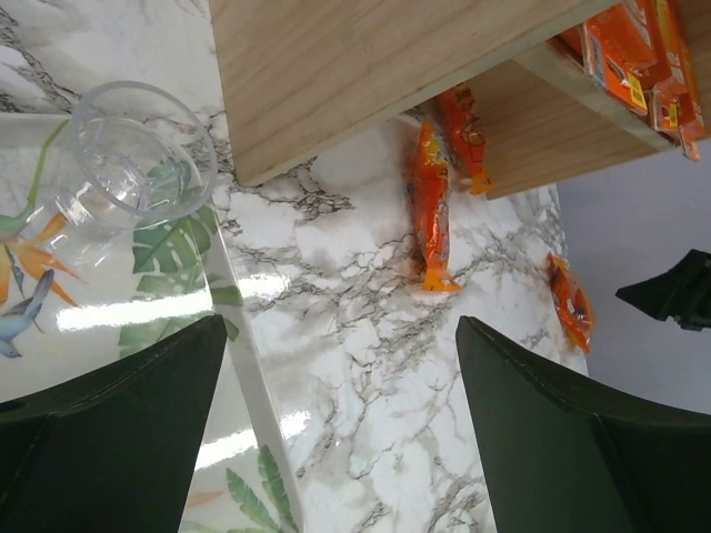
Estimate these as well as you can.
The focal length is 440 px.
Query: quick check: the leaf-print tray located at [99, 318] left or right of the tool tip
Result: Left
